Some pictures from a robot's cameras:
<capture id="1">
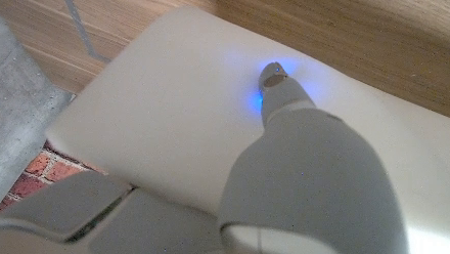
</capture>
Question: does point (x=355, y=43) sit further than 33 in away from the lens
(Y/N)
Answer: N

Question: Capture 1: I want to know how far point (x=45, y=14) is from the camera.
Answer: 19.3 in

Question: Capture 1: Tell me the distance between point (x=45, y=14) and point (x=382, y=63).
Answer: 25.0 in

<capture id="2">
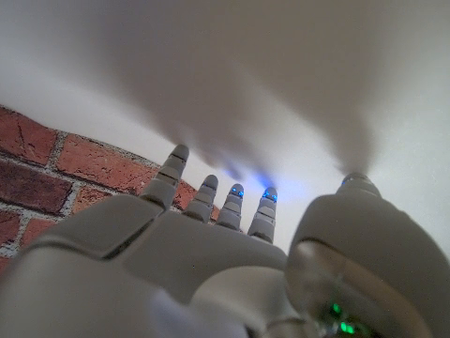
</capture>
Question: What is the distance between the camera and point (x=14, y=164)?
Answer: 13.8 in

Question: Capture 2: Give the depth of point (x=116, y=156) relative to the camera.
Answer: 15.4 in

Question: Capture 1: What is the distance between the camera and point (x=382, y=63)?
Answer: 13.8 in

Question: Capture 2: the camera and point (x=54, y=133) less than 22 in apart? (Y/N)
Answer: Y

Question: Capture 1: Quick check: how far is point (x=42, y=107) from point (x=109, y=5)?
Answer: 21.0 in

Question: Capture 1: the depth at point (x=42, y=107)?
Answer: 29.6 in

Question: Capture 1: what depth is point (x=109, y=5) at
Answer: 16.7 in

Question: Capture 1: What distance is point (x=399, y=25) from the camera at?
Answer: 12.1 in

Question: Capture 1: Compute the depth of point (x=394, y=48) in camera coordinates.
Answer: 13.0 in

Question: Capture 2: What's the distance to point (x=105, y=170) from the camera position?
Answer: 15.4 in

